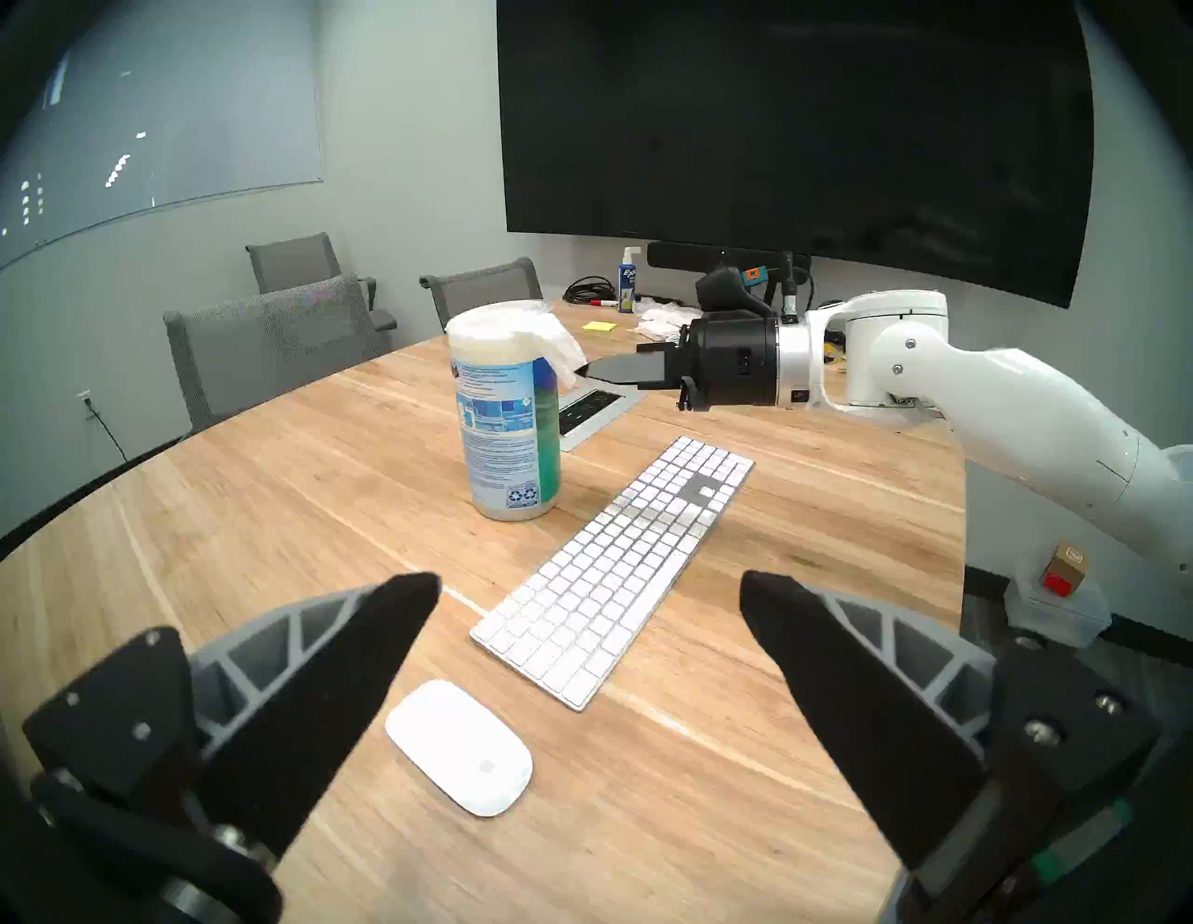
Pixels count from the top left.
Would the white mouse near (x=453, y=739) make it through a 0.028 m-wide passage?
nope

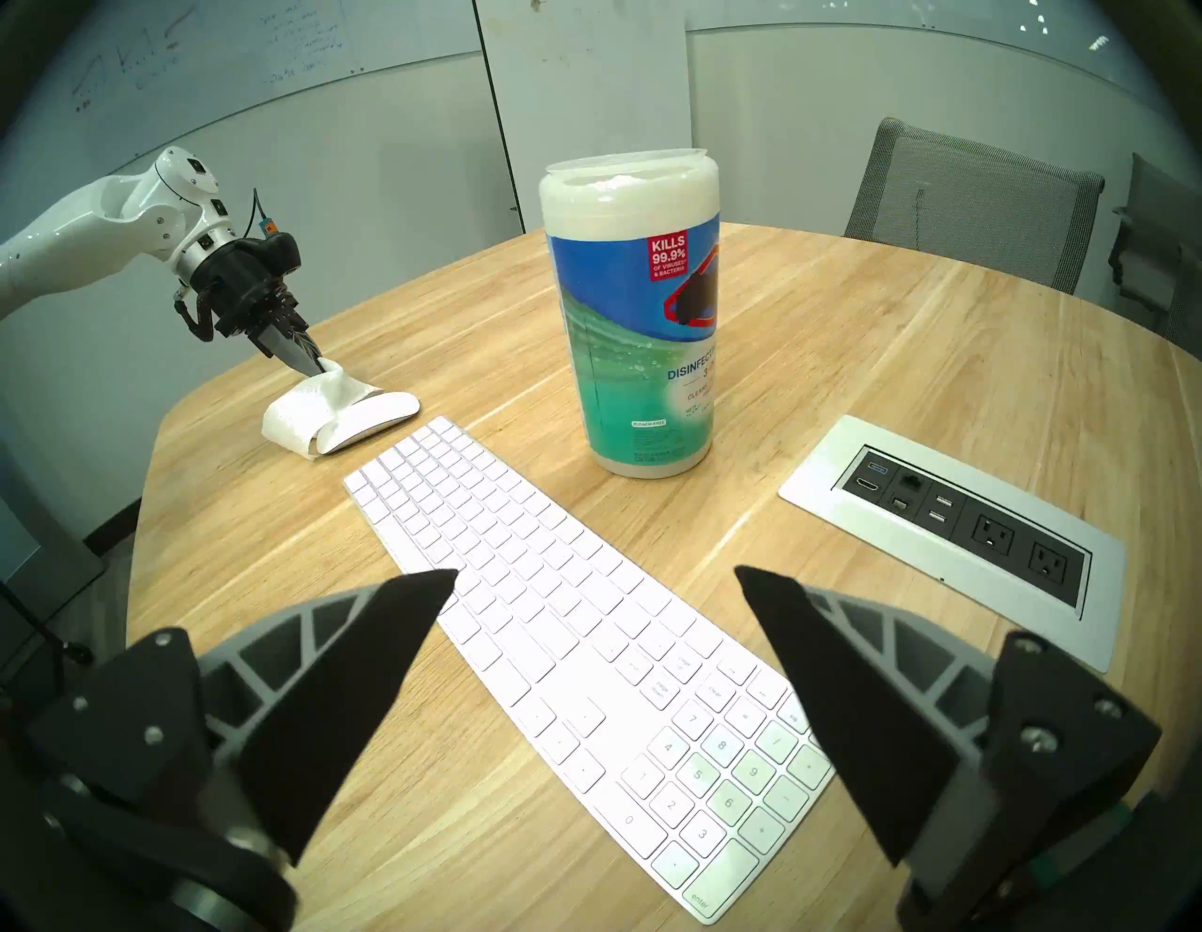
Would the white keyboard near (x=669, y=729) make it through a 0.3 m-wide passage?
yep

